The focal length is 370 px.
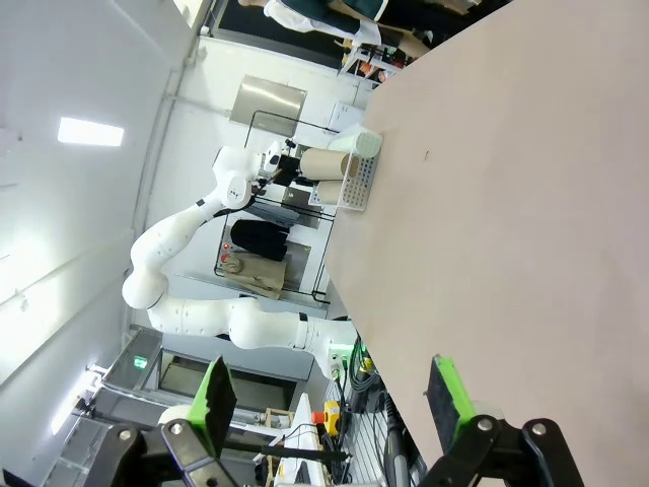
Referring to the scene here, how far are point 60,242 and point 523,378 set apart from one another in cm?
287.5

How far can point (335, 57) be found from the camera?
3.84 metres

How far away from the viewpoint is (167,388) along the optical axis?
4673 mm

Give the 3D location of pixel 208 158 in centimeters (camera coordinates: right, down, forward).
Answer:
(-132.1, -111.1, 388.2)

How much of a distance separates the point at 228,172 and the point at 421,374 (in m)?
0.76

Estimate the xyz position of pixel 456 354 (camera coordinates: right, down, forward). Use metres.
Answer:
(0.147, 0.109, 0.387)

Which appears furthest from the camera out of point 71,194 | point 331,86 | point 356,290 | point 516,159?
point 331,86

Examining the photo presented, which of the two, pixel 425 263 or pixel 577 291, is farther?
pixel 425 263

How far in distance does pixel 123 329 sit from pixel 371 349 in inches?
168.43

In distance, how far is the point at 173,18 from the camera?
2.80m

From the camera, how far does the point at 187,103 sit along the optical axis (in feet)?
12.13

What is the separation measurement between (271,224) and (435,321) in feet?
12.51

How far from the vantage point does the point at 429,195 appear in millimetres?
552

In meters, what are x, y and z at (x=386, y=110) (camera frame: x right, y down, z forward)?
(0.155, -0.378, 0.883)

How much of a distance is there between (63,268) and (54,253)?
0.21 m

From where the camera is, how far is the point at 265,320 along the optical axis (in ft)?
3.30

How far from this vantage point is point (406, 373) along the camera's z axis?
1.601 ft

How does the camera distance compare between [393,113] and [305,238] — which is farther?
[305,238]

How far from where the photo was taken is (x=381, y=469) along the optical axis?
0.73 meters

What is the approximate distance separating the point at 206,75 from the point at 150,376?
3.61m

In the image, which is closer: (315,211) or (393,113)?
(393,113)

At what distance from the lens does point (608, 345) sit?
0.655ft

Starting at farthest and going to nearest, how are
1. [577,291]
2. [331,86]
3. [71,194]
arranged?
[331,86] → [71,194] → [577,291]
